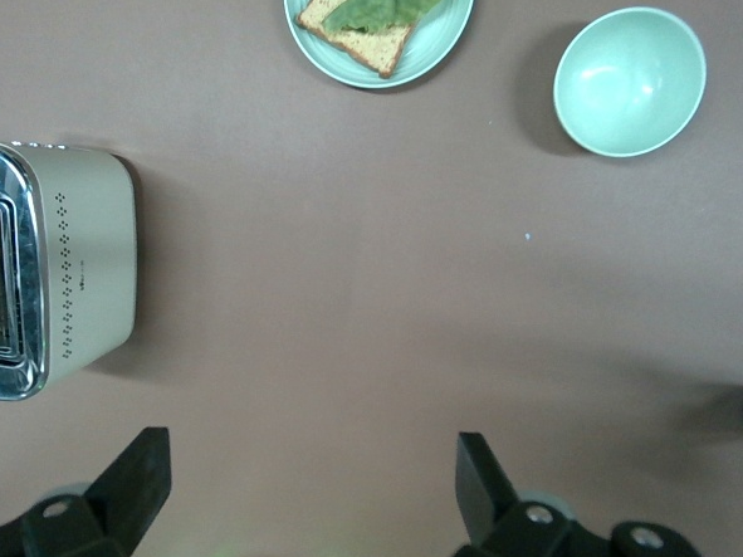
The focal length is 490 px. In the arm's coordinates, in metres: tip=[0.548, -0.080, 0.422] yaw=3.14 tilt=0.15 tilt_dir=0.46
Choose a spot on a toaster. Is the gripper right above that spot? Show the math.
Toaster: pixel (52, 269)
Spot straight below the gripper: (382, 271)
Error right in the picture ≈ -0.307 m
Error up in the picture ≈ 0.027 m
Picture right, in the arm's axes = (cos(yaw), sin(yaw)) = (cos(3.14), sin(3.14)) = (-1.000, 0.002)
Picture up, in the arm's axes = (-sin(yaw), cos(yaw)) = (-0.002, -1.000)
Move = error right × picture right + error up × picture up = -0.307 × (-1.000, 0.002) + 0.027 × (-0.002, -1.000) = (0.307, -0.028) m
Goal = tip + move = (0.548, -0.080) + (0.307, -0.028) = (0.855, -0.108) m
Distance to move = √(0.307² + (-0.028)²) = 0.308 m
Lined up (within 0.02 m)? 0.308 ≥ 0.02, so no
